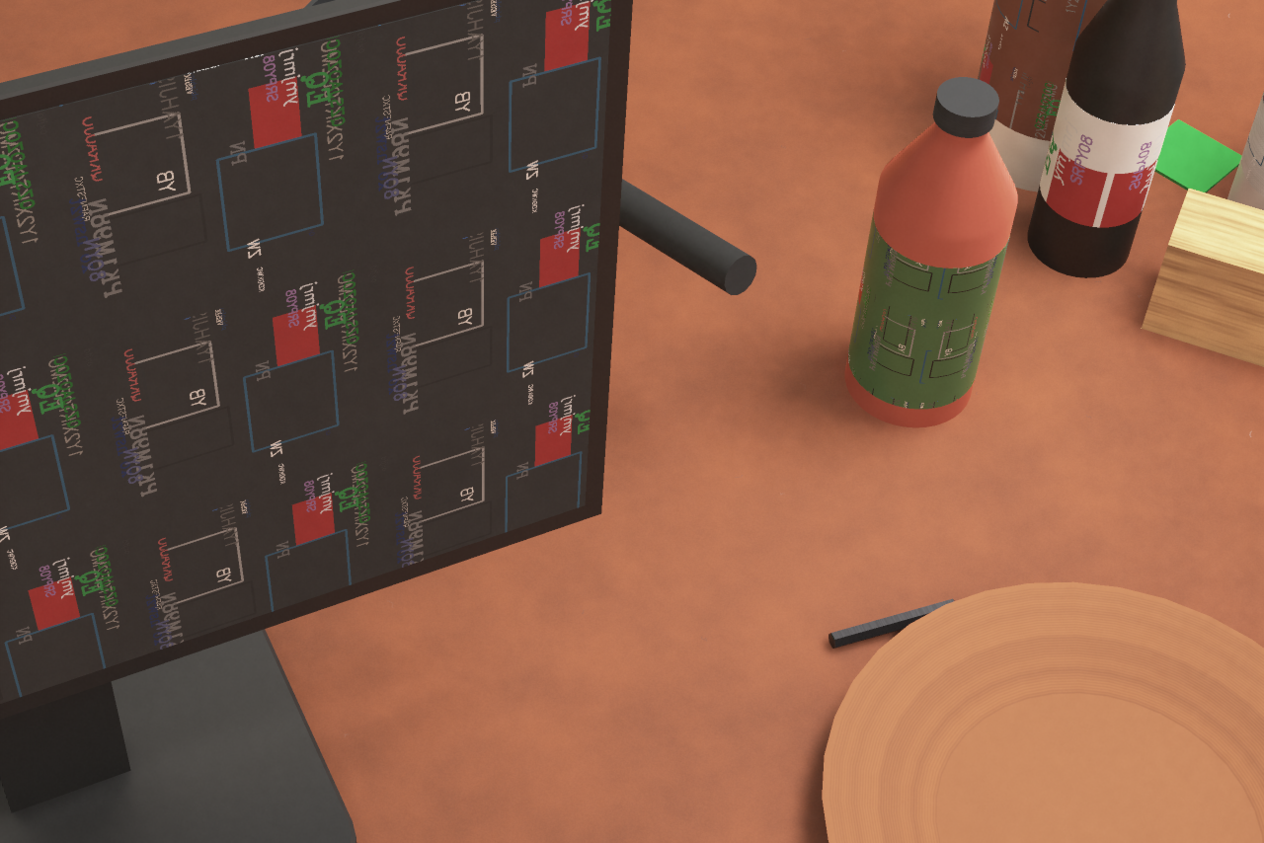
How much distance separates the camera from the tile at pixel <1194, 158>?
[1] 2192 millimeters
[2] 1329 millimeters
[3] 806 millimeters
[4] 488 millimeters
[2]
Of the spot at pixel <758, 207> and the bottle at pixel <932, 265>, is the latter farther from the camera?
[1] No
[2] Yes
[1]
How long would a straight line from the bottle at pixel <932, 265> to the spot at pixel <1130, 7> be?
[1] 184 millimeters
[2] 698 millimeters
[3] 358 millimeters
[1]
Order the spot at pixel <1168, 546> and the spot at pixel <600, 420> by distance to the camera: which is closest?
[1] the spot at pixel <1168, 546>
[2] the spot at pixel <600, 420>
[2]
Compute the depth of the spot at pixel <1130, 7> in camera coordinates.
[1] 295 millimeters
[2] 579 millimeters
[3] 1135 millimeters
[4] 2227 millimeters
[3]
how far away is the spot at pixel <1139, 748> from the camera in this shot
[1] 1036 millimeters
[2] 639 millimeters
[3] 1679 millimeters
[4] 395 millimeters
[1]
